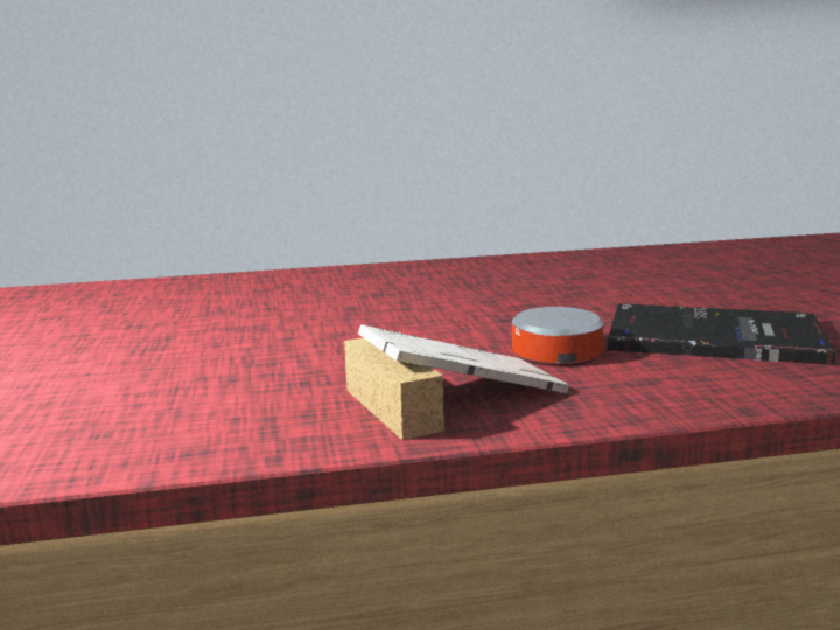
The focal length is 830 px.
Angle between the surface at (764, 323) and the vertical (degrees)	90
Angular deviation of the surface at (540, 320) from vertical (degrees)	90
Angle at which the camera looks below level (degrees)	16
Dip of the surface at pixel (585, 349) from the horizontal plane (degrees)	90
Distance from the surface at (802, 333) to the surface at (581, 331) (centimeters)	23
